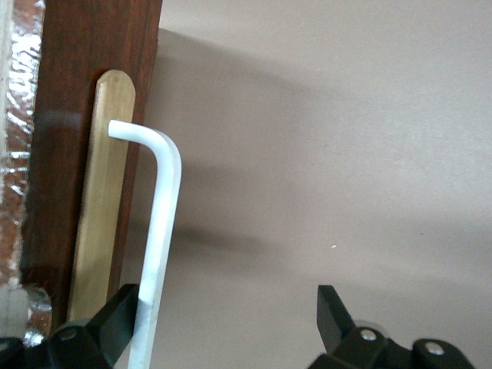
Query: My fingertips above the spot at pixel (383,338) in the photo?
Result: yes
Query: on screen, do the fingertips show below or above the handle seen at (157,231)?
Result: below
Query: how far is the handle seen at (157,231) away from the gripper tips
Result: 6.3 centimeters
